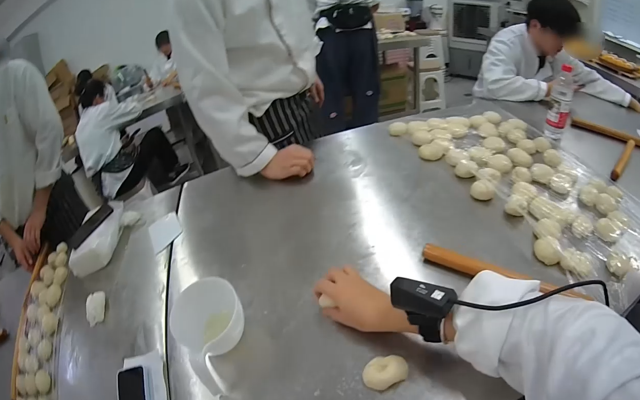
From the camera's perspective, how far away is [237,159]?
712mm

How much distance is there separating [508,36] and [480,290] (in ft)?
3.629

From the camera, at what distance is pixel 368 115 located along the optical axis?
6.405 feet

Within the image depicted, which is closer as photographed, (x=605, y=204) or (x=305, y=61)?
(x=605, y=204)

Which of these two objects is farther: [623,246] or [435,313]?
[623,246]

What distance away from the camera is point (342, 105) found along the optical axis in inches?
75.11

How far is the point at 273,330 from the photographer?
443 millimetres

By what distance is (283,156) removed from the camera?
2.397ft

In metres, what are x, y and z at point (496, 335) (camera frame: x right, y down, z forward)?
(0.167, 0.134, 0.250)

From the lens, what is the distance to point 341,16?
4.878 ft

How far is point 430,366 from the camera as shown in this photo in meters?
0.350

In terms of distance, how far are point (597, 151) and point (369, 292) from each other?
41.16 inches

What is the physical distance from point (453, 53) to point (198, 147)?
9.141 ft

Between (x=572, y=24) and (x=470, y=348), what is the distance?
114.1cm

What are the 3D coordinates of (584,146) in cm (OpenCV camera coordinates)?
(94.1, -21.7, 83.3)

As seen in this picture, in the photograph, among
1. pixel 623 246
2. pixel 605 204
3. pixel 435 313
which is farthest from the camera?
pixel 605 204

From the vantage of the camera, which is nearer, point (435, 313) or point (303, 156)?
point (435, 313)

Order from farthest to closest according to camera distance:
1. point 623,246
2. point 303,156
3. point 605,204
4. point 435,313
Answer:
point 303,156, point 605,204, point 623,246, point 435,313

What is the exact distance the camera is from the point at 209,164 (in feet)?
6.934

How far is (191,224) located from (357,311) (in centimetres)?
47.5

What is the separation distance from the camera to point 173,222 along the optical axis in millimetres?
712

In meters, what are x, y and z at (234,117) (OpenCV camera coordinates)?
(-0.197, -0.182, 0.670)

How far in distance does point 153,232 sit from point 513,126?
0.982 meters
